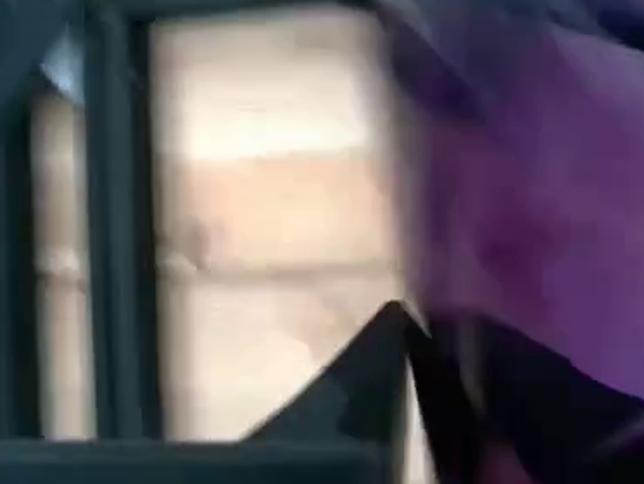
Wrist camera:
Seen from the camera, the surface at (x=608, y=292) lies at a depth of 17.9 centimeters.
Comparing the surface at (x=363, y=346) with the surface at (x=396, y=125), the object at greater depth is the surface at (x=396, y=125).
From the viewpoint of this photo, the surface at (x=21, y=374) is 23.1 centimeters away.
